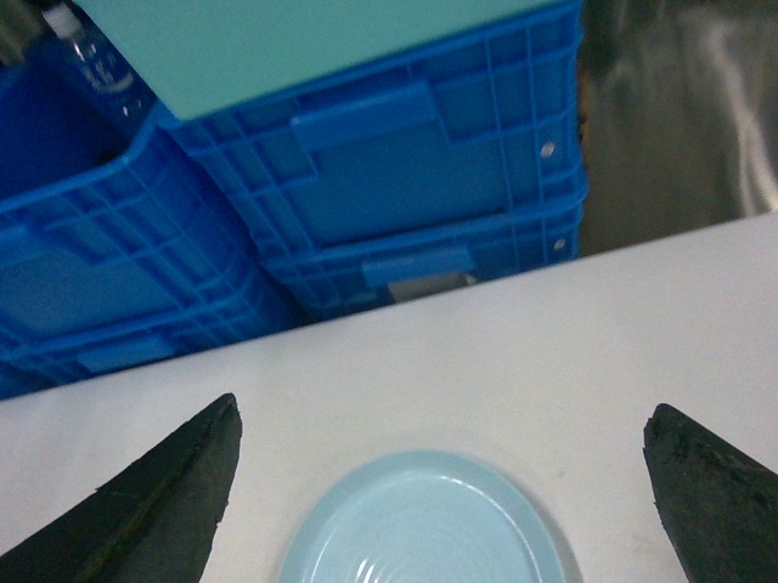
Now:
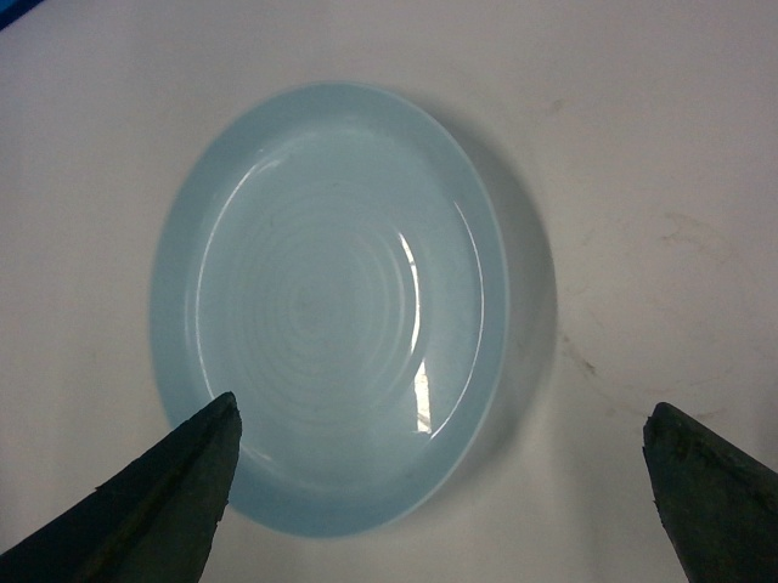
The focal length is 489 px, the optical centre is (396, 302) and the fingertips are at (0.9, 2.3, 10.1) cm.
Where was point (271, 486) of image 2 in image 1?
out of view
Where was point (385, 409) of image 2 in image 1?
out of view
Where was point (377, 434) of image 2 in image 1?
out of view
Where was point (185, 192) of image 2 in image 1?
[310, 512]
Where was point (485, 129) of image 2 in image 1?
[523, 482]
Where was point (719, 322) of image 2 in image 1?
out of view
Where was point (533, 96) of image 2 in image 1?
[547, 467]
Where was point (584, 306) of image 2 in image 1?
out of view
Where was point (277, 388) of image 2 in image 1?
out of view
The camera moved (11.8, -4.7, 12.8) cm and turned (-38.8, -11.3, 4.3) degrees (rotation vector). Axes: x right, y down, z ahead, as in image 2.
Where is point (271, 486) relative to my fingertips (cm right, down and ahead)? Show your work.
In image 1: out of view, so can't triangulate
Estimated depth ≈ 20.8 cm
Right of the camera = (x - centre x) · depth / focal length = (271 - 396) · 20.8 / 489 = -5.3 cm
Down from the camera = (y - centre y) · depth / focal length = (486 - 302) · 20.8 / 489 = 7.8 cm
Offset = (right, down, depth) - fingertips = (-5.3, 7.8, 20.8) - (0.9, 2.3, 10.1) = (-6.2, 5.5, 10.7) cm
Between the fingers? no
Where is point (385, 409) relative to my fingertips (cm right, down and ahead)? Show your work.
In image 1: out of view, so can't triangulate
Estimated depth ≈ 18.9 cm
Right of the camera = (x - centre x) · depth / focal length = (385 - 396) · 18.9 / 489 = -0.4 cm
Down from the camera = (y - centre y) · depth / focal length = (409 - 302) · 18.9 / 489 = 4.1 cm
Offset = (right, down, depth) - fingertips = (-0.4, 4.1, 18.9) - (0.9, 2.3, 10.1) = (-1.3, 1.8, 8.8) cm
Between the fingers? no
